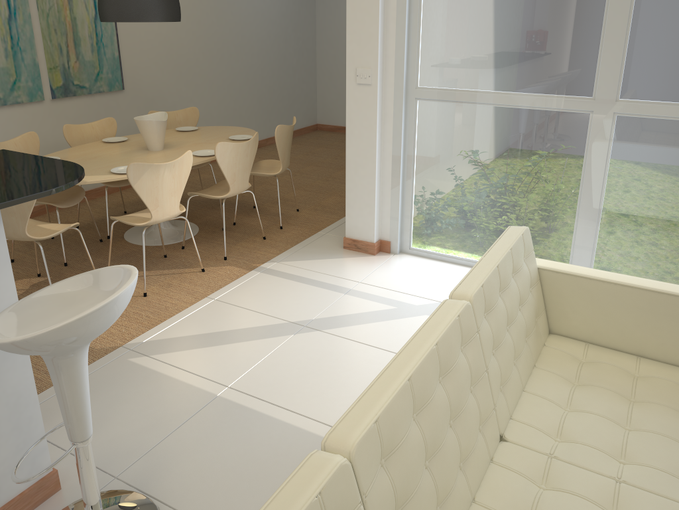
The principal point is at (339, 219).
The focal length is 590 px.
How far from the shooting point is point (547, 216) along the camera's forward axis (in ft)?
13.0

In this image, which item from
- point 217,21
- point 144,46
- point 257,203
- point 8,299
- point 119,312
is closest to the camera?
point 119,312

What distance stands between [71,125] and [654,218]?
175 inches

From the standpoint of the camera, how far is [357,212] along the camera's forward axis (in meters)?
4.51

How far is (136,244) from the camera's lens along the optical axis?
477 cm

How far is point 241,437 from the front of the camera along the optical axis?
259 cm

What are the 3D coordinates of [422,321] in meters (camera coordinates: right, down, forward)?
(0.50, 0.61, 3.56)

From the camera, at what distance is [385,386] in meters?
1.40

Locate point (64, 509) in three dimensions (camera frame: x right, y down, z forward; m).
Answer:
(-1.02, 1.07, 2.17)

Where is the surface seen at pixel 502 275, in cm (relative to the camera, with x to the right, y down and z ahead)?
(59, 20, 212)

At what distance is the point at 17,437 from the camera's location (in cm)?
211

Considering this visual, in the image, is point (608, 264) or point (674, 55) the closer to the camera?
point (674, 55)

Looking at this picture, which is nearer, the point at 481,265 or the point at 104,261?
the point at 481,265

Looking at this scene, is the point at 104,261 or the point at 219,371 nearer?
the point at 219,371

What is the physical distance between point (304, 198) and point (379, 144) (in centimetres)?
179

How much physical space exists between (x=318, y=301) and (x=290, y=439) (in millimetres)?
1318

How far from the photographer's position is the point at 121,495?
2234mm

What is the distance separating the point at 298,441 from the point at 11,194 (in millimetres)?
1524

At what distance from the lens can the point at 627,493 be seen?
1.71m

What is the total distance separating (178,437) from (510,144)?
2725mm

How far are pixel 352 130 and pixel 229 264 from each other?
135 cm

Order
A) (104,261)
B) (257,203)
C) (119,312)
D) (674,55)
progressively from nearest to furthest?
(119,312) → (674,55) → (104,261) → (257,203)

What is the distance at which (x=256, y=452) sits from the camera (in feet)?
8.21
